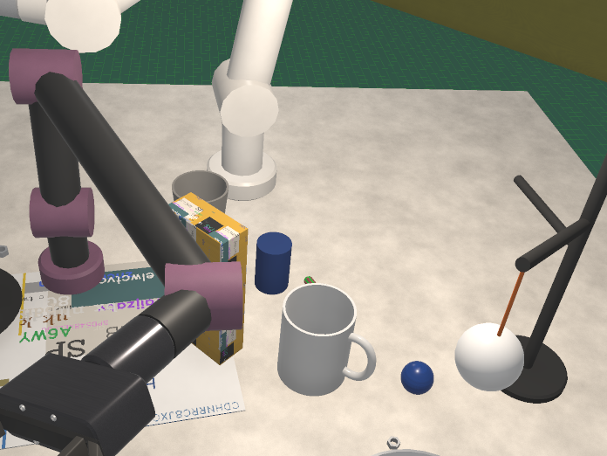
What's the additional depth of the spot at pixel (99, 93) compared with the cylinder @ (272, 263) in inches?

17.1 inches

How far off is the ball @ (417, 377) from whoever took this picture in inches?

32.2 inches

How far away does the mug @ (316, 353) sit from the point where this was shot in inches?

30.8 inches

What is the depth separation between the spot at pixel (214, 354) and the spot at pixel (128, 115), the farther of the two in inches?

17.7 inches

